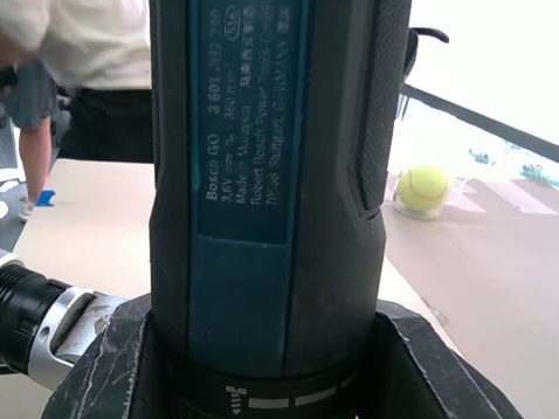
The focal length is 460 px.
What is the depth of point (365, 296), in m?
0.07
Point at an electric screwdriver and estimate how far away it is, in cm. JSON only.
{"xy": [275, 88], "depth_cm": 5.8}
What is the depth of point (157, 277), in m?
0.07
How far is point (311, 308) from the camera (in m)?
0.07
